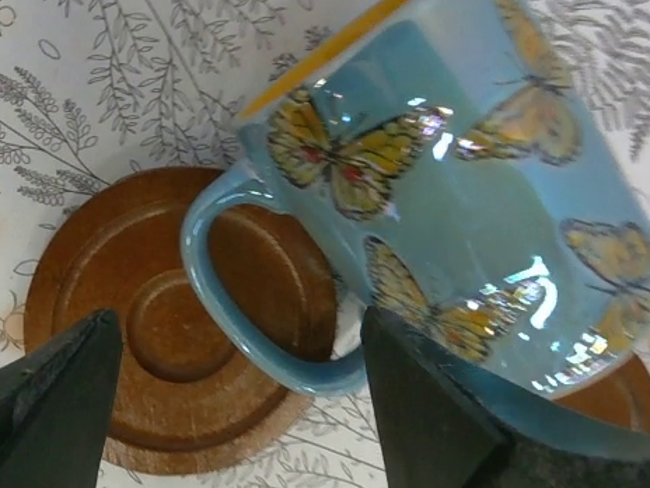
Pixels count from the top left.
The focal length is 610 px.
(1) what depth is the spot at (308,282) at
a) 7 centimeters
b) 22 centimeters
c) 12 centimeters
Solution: b)
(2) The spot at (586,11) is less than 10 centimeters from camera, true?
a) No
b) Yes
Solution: a)
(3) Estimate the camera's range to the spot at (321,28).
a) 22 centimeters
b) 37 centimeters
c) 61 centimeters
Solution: a)
